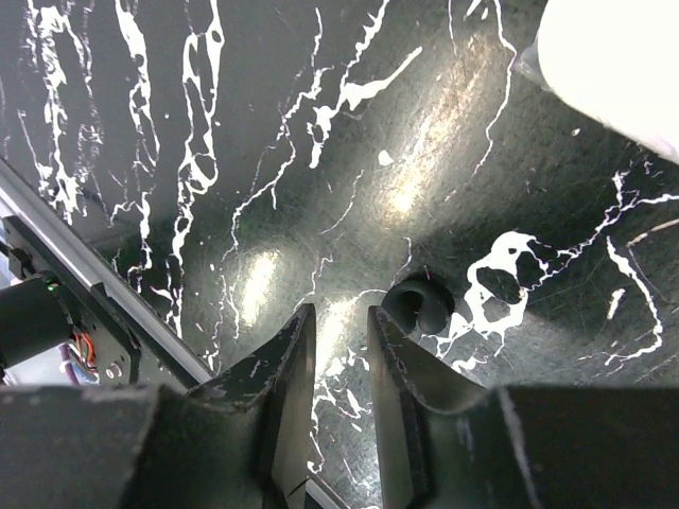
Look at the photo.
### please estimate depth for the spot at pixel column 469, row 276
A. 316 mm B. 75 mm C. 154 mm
C

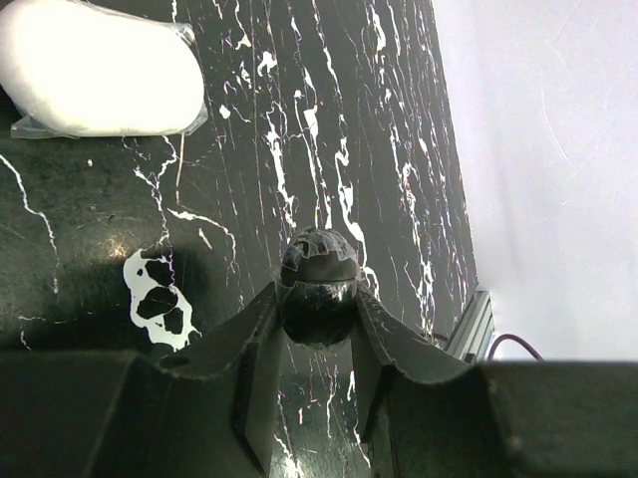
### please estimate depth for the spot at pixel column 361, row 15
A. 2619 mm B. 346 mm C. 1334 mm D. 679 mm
B

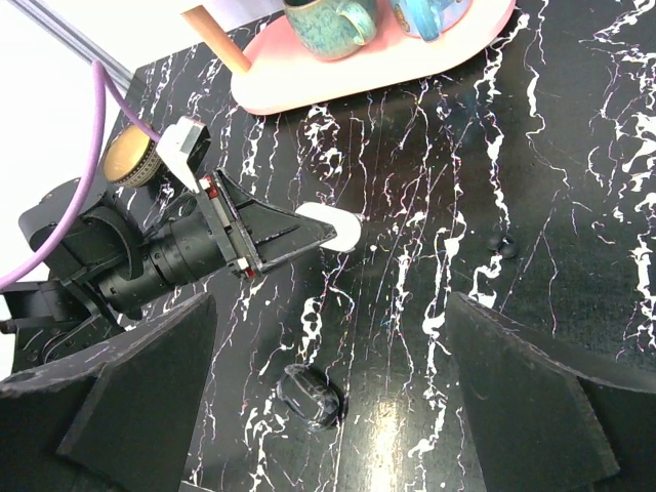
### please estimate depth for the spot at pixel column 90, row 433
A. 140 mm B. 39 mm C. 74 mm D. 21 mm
C

